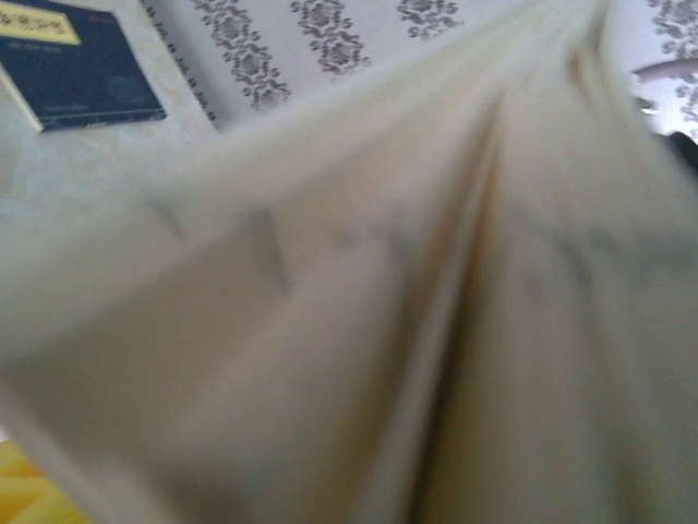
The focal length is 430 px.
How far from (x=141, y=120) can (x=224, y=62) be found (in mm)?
240

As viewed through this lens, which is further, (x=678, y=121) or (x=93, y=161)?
(x=678, y=121)

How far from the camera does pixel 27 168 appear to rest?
0.357 meters

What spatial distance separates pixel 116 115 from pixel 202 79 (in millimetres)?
276

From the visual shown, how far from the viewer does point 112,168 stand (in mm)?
438

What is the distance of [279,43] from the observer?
649mm

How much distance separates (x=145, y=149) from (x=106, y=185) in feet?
0.291

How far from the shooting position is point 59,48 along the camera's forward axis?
0.424 metres

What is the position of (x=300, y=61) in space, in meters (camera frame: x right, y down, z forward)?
(-0.063, -0.311, 0.652)

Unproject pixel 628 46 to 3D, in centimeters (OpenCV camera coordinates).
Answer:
(37.2, -28.4, 55.0)

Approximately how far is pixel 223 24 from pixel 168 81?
0.493 feet

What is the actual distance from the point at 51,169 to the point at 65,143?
39 millimetres

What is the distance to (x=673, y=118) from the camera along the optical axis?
1.864 feet

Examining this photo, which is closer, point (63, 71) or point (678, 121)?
point (63, 71)

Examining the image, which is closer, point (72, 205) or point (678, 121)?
point (72, 205)

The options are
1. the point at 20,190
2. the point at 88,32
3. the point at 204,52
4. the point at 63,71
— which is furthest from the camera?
the point at 204,52

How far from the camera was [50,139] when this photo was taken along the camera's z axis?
38.7 centimetres

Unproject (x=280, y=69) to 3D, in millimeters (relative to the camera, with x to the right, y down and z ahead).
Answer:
(-95, -304, 663)

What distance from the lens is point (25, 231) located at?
335mm

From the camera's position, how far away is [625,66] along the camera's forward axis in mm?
559

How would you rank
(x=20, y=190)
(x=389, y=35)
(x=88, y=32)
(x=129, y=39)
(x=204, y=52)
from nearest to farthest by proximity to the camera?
(x=20, y=190) < (x=88, y=32) < (x=129, y=39) < (x=389, y=35) < (x=204, y=52)

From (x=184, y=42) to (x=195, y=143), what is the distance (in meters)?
0.220

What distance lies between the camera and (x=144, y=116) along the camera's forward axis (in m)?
0.501
